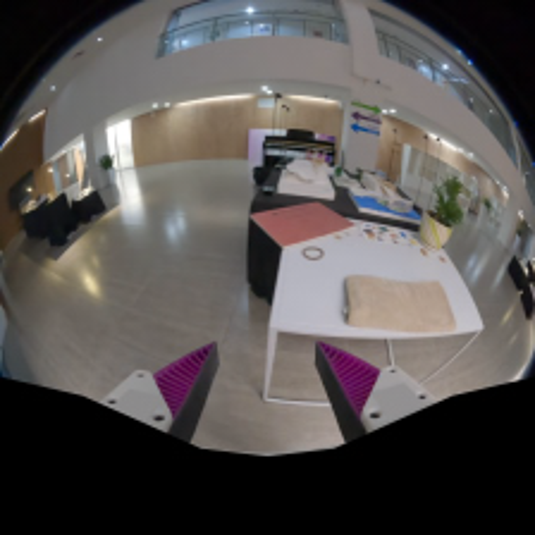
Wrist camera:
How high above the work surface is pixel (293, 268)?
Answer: 0.0 centimetres
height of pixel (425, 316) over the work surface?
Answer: 2.3 centimetres
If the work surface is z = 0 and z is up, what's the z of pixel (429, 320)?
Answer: 2.1 centimetres
